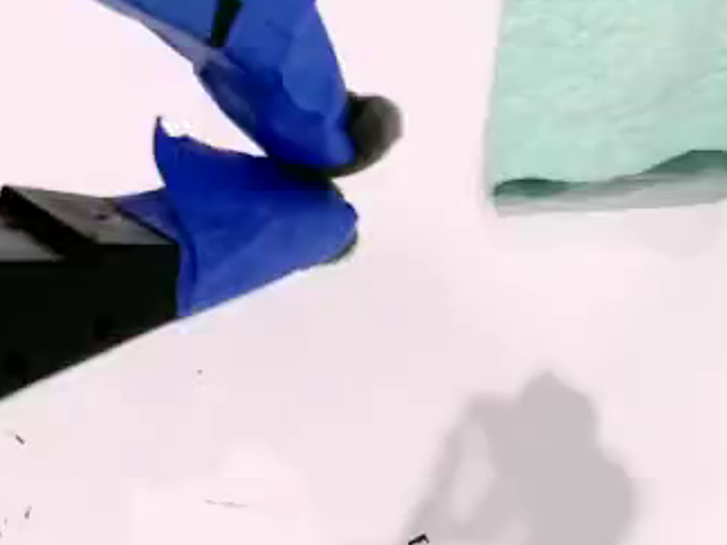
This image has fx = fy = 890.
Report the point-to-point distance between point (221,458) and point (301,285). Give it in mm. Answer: 46 millimetres
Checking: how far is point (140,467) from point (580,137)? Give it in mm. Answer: 140 millimetres
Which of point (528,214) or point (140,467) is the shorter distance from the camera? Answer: point (528,214)
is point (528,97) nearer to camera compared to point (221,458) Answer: yep
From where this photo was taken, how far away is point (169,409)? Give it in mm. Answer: 228 millimetres
